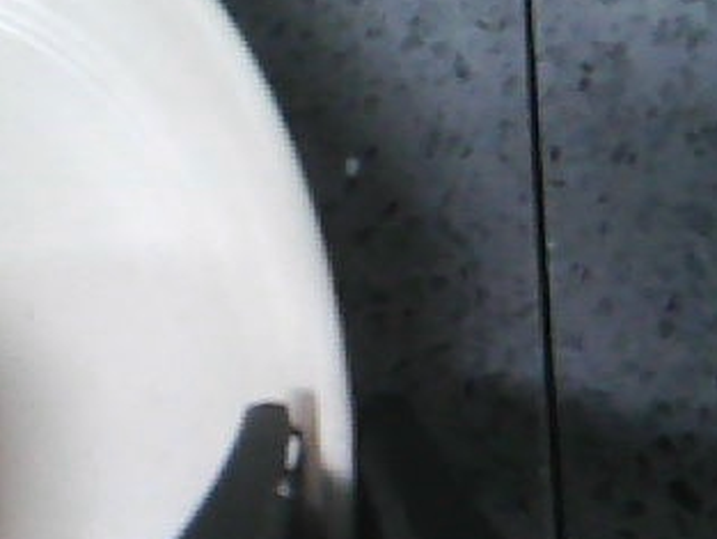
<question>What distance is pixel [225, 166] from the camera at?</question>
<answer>It's about 130 mm away.</answer>
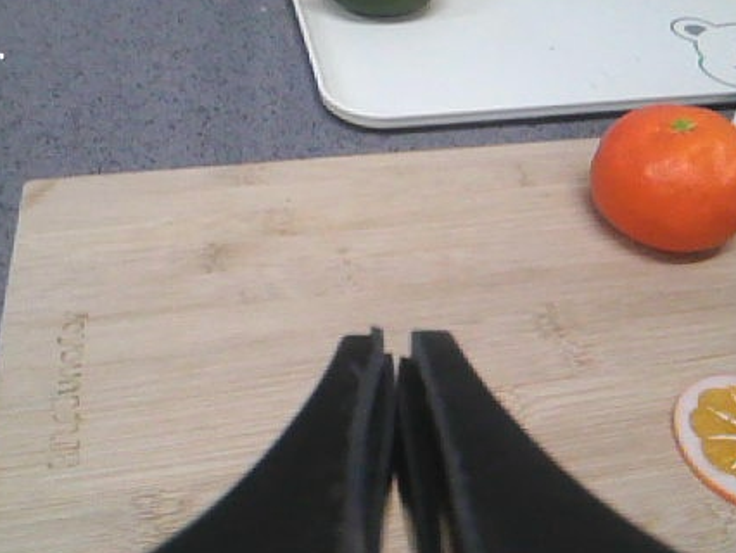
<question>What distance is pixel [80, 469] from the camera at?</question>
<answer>It's about 287 mm away.</answer>
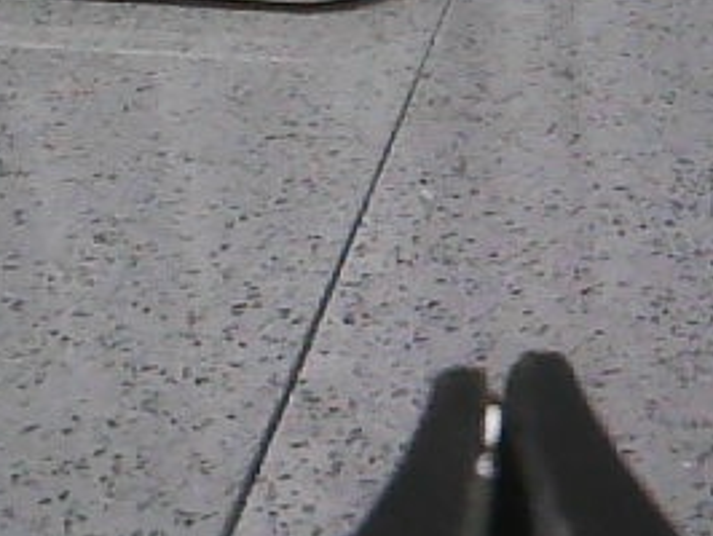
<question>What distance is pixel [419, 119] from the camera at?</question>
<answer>It's about 358 mm away.</answer>
